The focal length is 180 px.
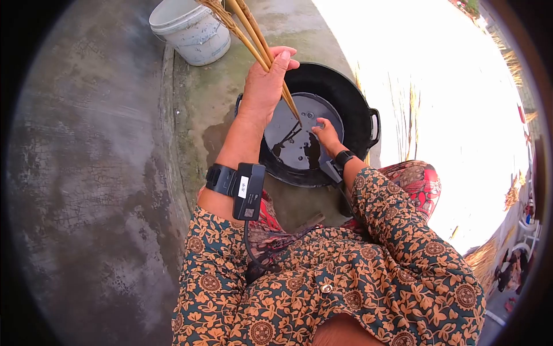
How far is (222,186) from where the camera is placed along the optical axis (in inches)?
8.90

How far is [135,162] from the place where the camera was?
0.487 m

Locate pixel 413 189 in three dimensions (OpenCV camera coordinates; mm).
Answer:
(276, 19, 279)

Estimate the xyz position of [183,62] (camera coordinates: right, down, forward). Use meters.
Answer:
(-0.492, -0.623, 0.698)

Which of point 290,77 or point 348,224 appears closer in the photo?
point 348,224

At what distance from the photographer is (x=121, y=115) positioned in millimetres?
412

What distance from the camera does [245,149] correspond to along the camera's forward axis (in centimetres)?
22.9

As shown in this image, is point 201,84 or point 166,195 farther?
point 201,84

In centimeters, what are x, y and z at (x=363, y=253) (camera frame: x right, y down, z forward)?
(13.0, 10.8, 22.3)

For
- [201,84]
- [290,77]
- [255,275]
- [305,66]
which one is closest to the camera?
[255,275]

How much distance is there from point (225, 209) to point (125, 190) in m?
0.462

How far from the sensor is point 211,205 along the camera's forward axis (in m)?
0.222

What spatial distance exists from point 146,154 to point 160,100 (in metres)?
0.309

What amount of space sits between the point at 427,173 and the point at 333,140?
10.31 inches

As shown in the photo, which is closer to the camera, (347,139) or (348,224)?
(348,224)

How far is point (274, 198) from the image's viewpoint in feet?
2.443

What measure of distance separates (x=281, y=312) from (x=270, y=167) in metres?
0.473

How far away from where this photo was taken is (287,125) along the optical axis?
1.465 meters

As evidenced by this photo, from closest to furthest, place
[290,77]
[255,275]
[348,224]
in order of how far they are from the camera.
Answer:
[255,275]
[348,224]
[290,77]

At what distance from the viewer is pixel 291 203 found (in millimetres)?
729

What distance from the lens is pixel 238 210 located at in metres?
0.205

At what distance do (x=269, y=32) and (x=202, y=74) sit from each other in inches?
16.04

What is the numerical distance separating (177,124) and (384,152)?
0.970 meters
